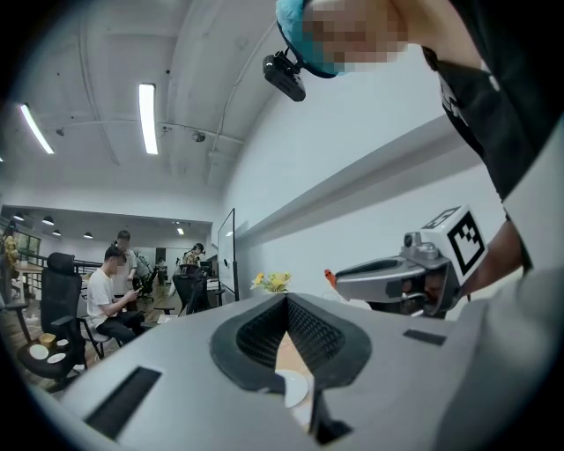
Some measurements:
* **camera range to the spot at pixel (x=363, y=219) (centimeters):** 62.0
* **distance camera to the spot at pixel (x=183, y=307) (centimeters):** 133.8
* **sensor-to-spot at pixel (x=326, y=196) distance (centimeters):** 80.7
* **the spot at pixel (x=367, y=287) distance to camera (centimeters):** 13.2
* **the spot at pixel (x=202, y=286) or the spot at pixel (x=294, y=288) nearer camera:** spot at pixel (x=294, y=288)
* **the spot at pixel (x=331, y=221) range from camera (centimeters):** 77.5
